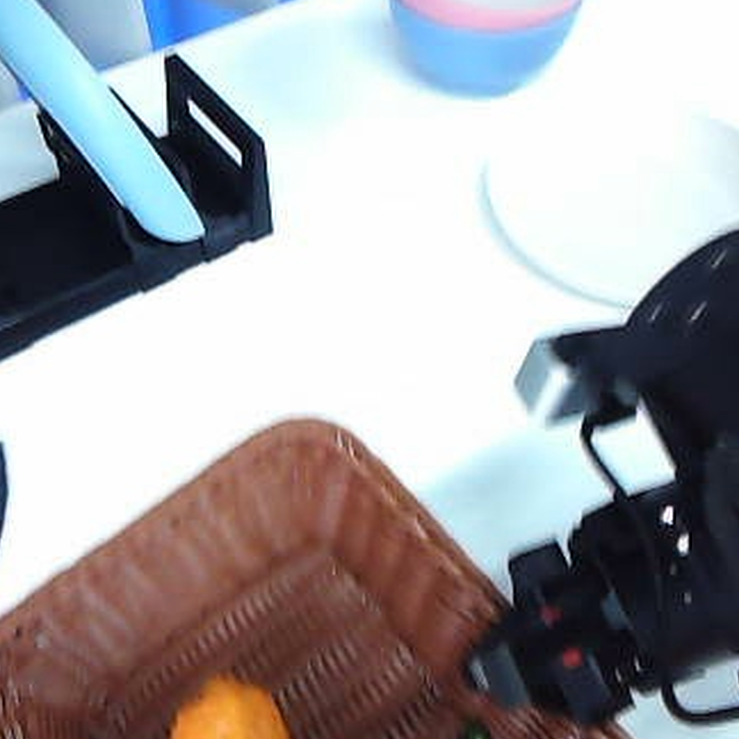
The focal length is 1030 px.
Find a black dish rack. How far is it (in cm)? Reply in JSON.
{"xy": [74, 231], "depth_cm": 66.2}
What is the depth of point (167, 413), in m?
0.591
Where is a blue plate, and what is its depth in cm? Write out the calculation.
Location: (83, 94)
Endpoints: (57, 123), (106, 82)
Apparent size = √((106 − 57)² + (123 − 82)²) = 64 px
True size ≈ 3.3 cm
Distance from the camera = focal length × true size / apparent size = 1030 × 3.3 / 64 = 53.1 cm
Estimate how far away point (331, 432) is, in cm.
50.1
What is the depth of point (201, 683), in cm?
47.4
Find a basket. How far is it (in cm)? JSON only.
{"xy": [279, 564], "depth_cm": 51.0}
